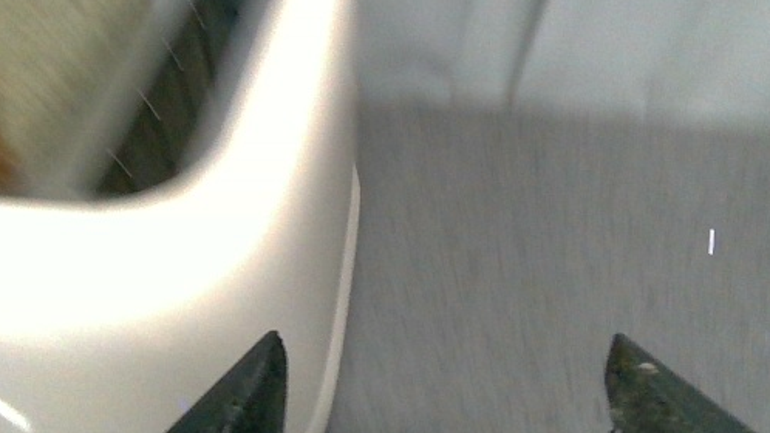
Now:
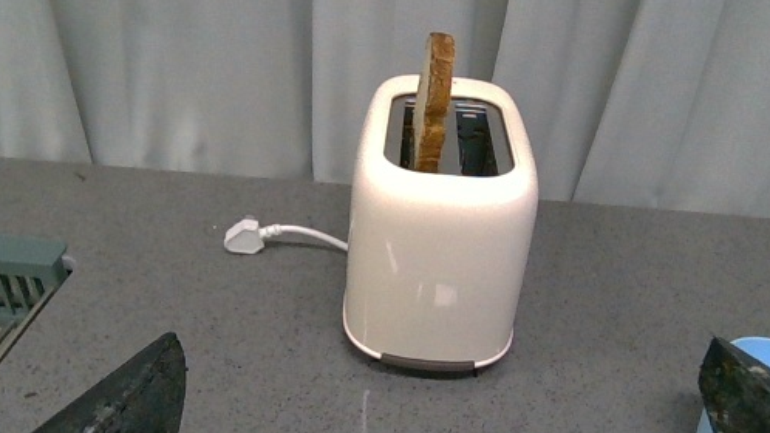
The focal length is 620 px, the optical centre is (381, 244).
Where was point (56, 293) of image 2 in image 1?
out of view
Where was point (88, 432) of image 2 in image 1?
on the gripper
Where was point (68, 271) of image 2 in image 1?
out of view
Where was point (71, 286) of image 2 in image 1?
out of view
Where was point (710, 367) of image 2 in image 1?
on the gripper
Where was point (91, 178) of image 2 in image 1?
out of view
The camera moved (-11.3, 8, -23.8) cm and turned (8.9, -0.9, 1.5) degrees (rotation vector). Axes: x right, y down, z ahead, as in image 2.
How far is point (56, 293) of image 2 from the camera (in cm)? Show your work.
Match in image 1: out of view, so can't triangulate
Depth ≈ 54.5 cm
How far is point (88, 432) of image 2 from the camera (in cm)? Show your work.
Match in image 1: it moves with the camera, so can't triangulate
Depth ≈ 7.4 cm
